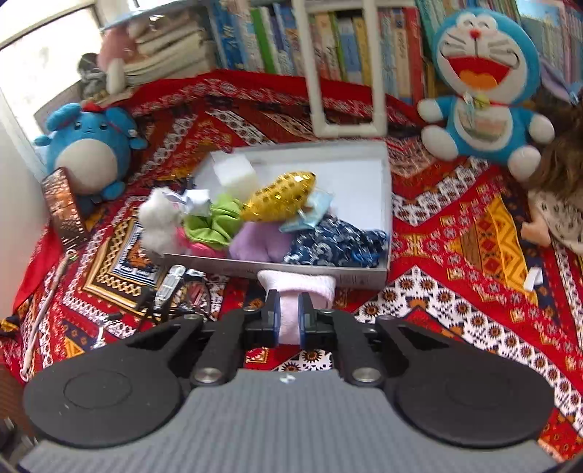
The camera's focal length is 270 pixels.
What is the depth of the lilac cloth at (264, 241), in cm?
30.6
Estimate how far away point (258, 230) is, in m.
0.295
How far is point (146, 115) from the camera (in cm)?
47.7
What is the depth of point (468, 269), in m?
0.242
